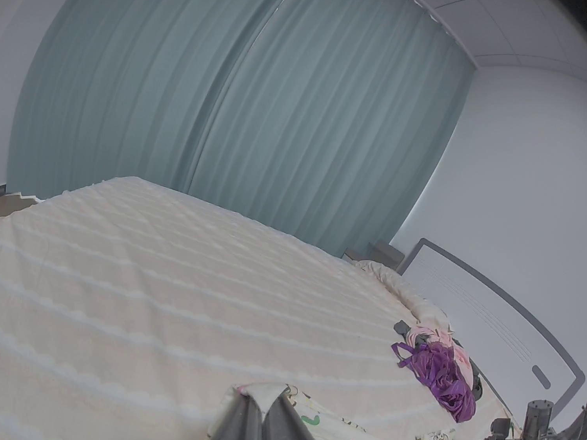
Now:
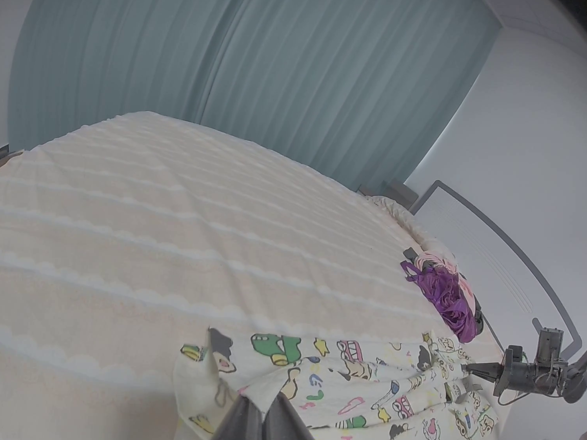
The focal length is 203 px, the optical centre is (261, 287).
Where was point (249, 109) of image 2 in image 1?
[236, 178]
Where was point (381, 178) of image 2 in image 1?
[367, 240]
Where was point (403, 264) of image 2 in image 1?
[395, 346]
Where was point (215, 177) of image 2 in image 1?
[185, 271]
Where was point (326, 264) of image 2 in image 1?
[305, 381]
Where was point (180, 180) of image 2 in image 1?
[144, 280]
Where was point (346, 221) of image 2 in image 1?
[331, 305]
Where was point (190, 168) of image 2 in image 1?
[159, 260]
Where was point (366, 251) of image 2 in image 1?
[353, 344]
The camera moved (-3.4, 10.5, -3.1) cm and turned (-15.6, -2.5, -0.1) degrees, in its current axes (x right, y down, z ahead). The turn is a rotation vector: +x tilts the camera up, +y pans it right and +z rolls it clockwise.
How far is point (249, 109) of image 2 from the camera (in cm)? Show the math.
In image 1: (236, 178)
Lens distortion: too large to triangulate
Depth: about 100.1 cm
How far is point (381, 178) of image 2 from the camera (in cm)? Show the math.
In image 1: (367, 240)
Lens distortion: too large to triangulate
Depth: about 148.9 cm
